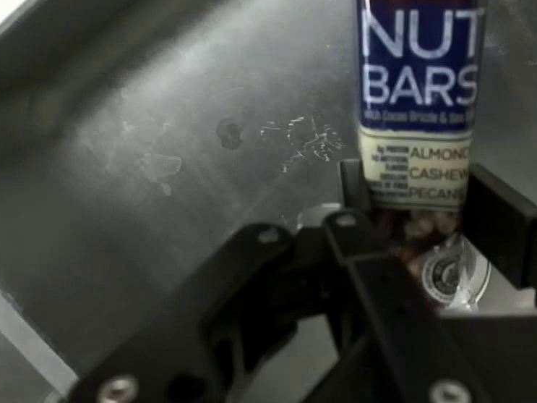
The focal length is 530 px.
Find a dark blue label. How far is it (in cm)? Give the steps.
Position in the image: (420, 22)
Endpoints: (360, 49), (480, 49)
Apparent span = 480 − 360 = 120 px
Actual span ≈ 2.9 cm
Distance from the camera = focal length × actual span / apparent span = 530 × 2.9 / 120 = 12.8 cm
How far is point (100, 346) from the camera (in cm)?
35.7
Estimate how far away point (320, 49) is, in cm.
36.5
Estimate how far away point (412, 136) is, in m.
0.139
